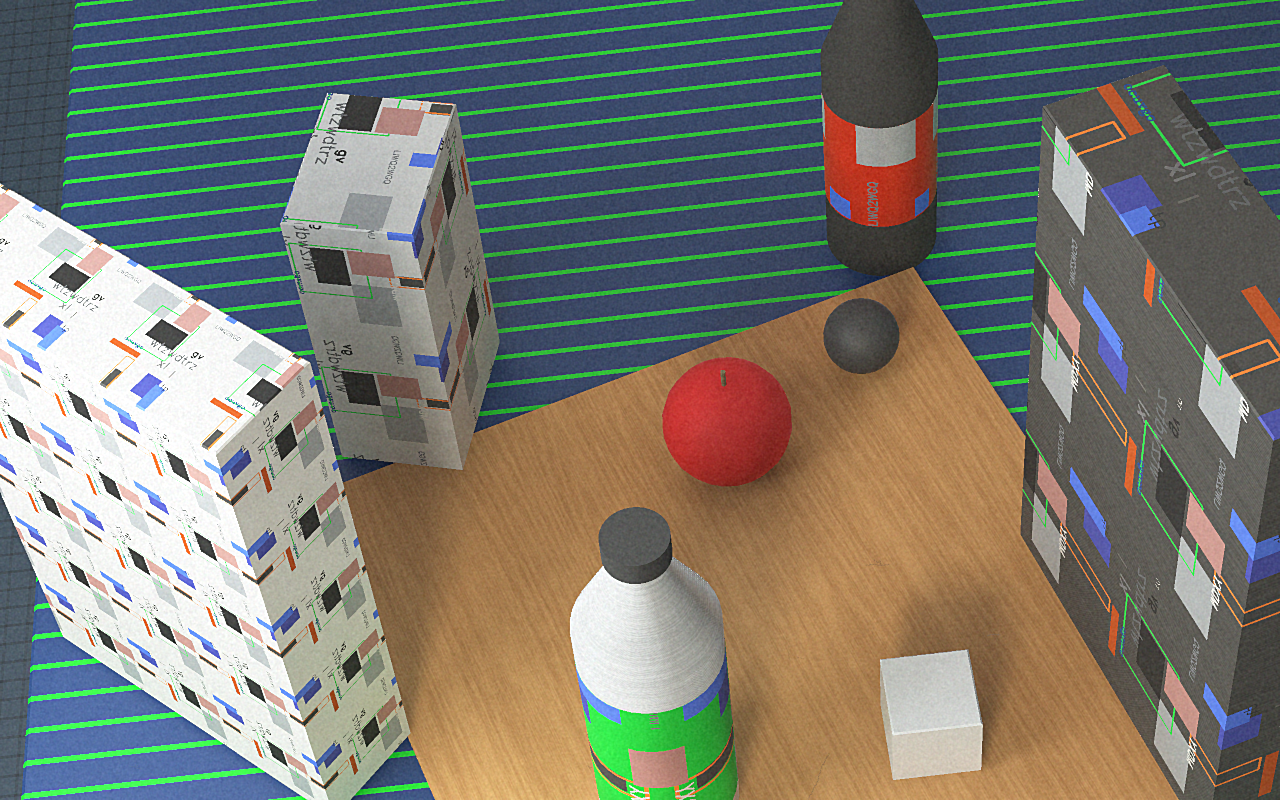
**Question:** 0.02 metres: is the ball wider than that?
A) Yes B) No
**Answer:** A

**Question:** 0.1 metres: is the block at (931, 714) wider than that?
A) Yes B) No
**Answer:** B

**Question:** Depth reading at the block at (931, 714)?
A) 2.53 metres B) 1.27 metres
**Answer:** B

**Question:** the ball or the bottle at (653, 670) nearer to camera
A) the bottle B) the ball
**Answer:** A

